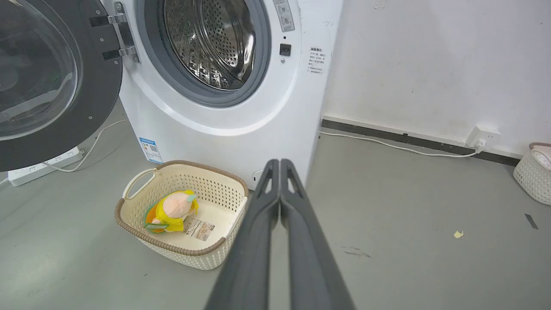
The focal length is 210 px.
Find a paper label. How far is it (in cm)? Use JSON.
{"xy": [148, 143], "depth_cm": 73.1}
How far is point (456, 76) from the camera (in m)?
0.780
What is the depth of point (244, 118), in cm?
55.5
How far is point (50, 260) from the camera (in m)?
0.533
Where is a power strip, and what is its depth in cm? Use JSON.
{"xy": [66, 160], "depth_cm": 80.7}
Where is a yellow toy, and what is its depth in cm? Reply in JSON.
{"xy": [167, 214], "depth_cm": 52.3}
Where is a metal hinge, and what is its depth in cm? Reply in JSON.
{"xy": [119, 20], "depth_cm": 48.3}
